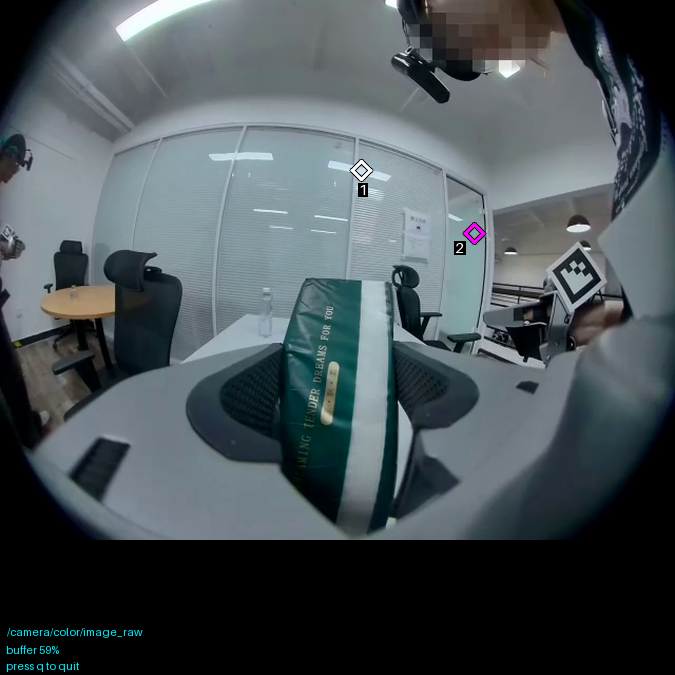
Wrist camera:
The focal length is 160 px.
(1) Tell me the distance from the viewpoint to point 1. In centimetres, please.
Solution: 131
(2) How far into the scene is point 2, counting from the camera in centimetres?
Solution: 165
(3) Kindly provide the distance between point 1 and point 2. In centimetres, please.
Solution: 166
